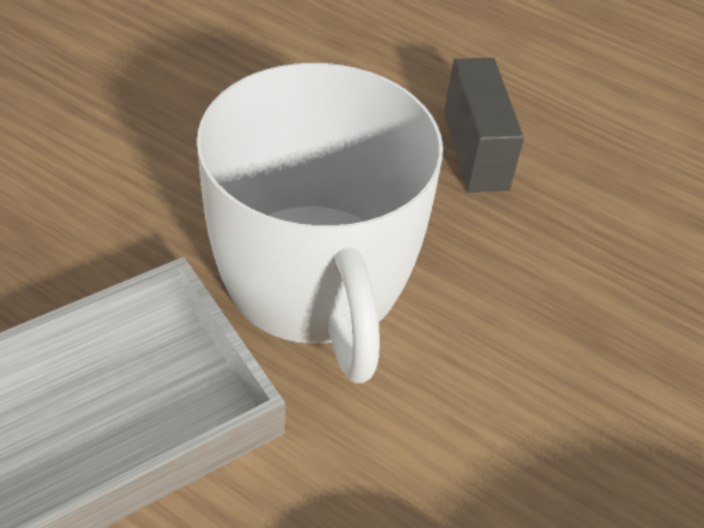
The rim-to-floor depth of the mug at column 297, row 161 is 8 centimetres.
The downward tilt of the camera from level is 49°.
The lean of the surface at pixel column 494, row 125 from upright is 90°.
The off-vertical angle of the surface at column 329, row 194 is 13°.
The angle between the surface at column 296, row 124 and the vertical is 3°.
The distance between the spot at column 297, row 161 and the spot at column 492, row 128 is 10 centimetres.
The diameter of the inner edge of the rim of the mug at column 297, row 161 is 10 centimetres.
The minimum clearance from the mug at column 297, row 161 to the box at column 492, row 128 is 5 centimetres.
